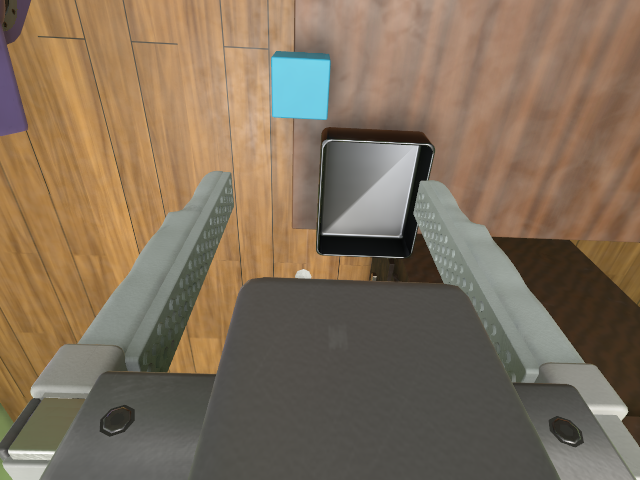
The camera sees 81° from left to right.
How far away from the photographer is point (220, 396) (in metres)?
0.036

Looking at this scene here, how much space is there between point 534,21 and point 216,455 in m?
0.509

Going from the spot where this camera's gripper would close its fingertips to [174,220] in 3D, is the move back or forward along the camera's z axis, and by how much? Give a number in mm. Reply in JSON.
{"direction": "back", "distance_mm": 44}

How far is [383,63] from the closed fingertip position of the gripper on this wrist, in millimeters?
321

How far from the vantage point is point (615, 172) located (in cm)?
49.8

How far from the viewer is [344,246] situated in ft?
1.716

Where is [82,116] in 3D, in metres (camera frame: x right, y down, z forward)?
(-0.745, -0.388, 1.185)

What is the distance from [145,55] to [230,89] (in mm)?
252

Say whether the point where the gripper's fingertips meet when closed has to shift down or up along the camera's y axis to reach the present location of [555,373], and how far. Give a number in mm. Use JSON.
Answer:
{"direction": "down", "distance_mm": 48}

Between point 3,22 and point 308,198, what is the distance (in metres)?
0.438

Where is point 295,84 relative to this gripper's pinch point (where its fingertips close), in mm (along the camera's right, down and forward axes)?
(-28, -140, 221)

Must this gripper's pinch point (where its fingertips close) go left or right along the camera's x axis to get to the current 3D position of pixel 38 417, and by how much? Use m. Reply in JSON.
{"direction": "left", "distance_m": 0.050}

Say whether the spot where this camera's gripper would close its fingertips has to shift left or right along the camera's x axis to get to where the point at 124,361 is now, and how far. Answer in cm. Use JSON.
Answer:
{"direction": "left", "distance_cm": 4.3}

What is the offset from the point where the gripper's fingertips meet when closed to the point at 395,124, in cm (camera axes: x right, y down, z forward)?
(9.0, -12.1, 29.5)

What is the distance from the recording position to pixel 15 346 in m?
1.745

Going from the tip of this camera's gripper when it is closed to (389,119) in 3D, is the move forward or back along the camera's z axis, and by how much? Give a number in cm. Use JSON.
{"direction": "forward", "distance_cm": 29.1}

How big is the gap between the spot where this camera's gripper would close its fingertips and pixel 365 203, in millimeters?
355

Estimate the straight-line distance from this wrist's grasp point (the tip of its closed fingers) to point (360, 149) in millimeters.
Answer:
325

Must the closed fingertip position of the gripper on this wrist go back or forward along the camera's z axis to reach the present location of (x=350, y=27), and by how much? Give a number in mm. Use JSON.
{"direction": "forward", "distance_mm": 239}

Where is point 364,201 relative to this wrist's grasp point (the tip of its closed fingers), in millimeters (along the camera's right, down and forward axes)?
(58, -32, 348)
